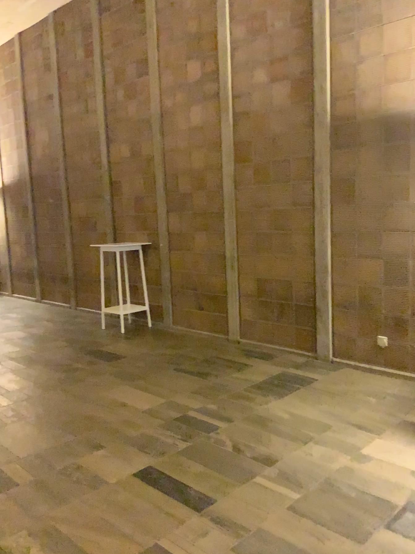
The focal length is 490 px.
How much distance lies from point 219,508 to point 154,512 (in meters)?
0.34

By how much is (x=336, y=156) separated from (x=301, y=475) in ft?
9.78

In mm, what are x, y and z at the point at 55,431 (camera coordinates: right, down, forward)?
(-1104, 1116, 3602)

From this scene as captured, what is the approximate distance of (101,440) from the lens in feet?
11.2

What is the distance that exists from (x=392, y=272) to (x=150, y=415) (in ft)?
7.98

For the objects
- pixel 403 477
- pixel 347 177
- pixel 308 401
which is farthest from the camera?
pixel 347 177

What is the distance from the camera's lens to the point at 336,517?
249 cm

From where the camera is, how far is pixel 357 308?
15.4 feet

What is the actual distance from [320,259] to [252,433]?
2.08 metres

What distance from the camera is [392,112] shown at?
421cm

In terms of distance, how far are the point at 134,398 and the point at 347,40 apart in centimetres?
369

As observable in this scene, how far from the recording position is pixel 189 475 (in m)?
2.93

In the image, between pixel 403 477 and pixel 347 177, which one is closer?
pixel 403 477

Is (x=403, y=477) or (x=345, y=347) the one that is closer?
(x=403, y=477)

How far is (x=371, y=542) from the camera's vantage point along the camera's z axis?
229 cm

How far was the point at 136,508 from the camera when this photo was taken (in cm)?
264

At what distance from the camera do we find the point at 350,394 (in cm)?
410

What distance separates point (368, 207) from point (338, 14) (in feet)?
5.83

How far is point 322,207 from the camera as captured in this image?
4811 millimetres

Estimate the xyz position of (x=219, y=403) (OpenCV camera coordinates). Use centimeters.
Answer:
(10, 102, 401)

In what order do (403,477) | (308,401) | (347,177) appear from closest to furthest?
1. (403,477)
2. (308,401)
3. (347,177)

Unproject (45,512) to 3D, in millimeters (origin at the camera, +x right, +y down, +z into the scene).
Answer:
(-855, 1244, 2636)
